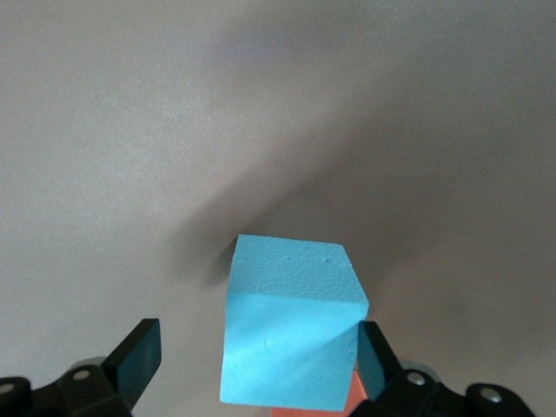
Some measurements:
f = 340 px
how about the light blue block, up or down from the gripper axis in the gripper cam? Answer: Up.
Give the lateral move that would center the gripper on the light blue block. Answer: Right: 0.7 inches.
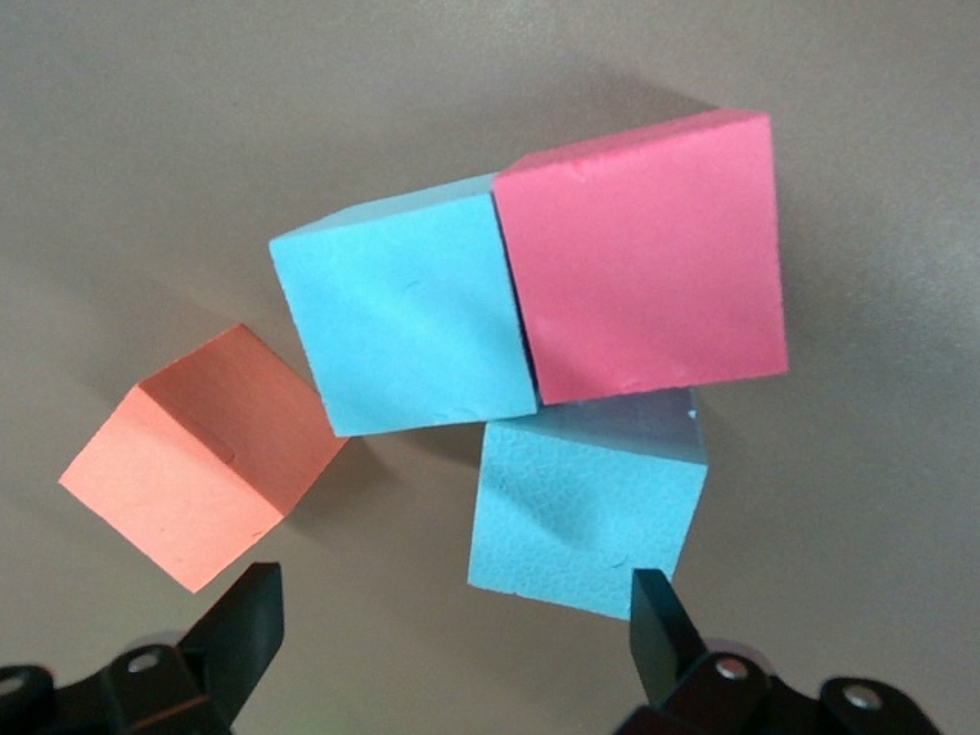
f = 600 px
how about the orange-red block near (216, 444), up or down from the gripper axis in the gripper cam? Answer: Up.
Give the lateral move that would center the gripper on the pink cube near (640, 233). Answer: Right: 1.7 inches.
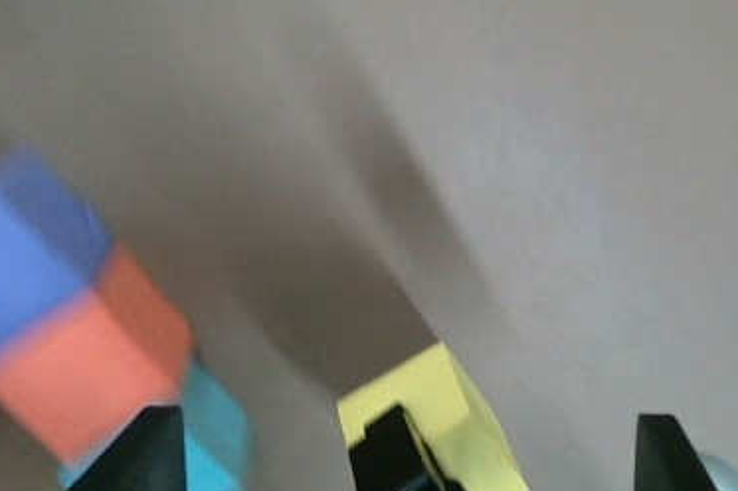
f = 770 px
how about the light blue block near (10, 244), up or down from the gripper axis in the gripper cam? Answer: Up.
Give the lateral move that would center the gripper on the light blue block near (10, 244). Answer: Left: 7.0 inches.
